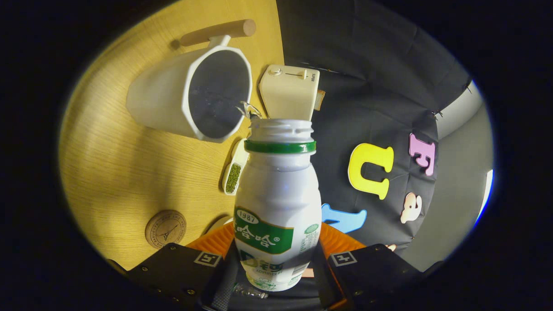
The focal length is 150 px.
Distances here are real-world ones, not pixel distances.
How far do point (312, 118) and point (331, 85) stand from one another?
38.4 centimetres

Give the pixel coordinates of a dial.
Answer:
(275, 71)

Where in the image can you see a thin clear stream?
[248,110]

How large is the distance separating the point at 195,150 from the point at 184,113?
0.671ft

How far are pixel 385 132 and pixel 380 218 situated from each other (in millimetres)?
648

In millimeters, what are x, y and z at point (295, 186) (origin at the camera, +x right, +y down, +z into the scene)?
(10, 18, 75)

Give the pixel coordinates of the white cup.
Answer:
[201, 96]

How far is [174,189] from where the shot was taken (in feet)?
0.730

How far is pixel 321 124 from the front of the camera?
2.696ft

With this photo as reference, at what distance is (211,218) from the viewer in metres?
0.360

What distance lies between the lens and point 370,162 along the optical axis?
0.762 m

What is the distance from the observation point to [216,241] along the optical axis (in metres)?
0.089

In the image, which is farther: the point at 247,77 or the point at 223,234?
the point at 247,77

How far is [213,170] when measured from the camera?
344mm

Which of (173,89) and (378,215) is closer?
(173,89)

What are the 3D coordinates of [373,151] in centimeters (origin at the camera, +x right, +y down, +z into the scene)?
(59.1, -3.6, 77.8)

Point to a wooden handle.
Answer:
[219, 32]

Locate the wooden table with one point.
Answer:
(119, 164)

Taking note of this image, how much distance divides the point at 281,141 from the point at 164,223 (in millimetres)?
284

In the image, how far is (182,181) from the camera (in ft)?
0.797

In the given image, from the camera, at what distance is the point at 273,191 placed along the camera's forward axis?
0.074 meters

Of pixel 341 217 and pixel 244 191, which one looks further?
pixel 341 217

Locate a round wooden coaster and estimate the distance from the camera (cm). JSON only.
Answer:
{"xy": [165, 229], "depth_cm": 19.2}
